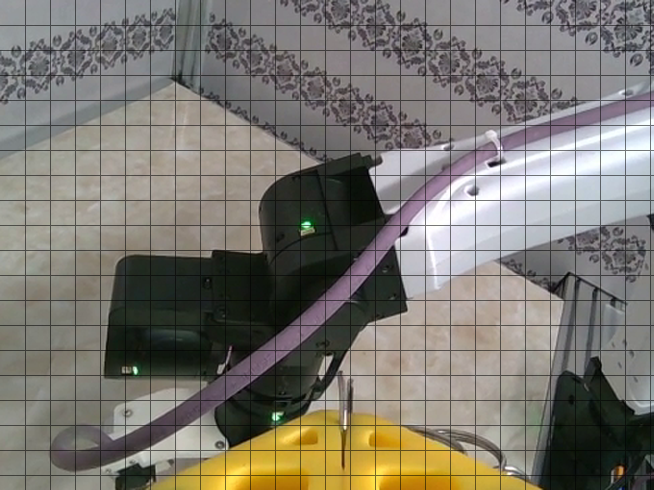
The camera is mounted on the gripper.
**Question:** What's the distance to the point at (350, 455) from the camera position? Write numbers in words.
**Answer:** Seven centimetres.

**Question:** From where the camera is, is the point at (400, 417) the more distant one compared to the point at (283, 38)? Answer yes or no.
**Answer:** No.

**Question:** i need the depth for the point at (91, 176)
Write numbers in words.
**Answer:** Sixty-seven centimetres.

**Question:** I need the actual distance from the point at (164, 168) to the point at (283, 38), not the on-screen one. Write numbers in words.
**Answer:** Thirty centimetres.

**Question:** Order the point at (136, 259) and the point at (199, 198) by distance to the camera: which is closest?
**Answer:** The point at (136, 259).

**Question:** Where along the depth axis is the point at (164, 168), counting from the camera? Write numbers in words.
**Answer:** Seventy-two centimetres.

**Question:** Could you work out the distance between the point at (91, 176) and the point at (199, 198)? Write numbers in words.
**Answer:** Thirteen centimetres.

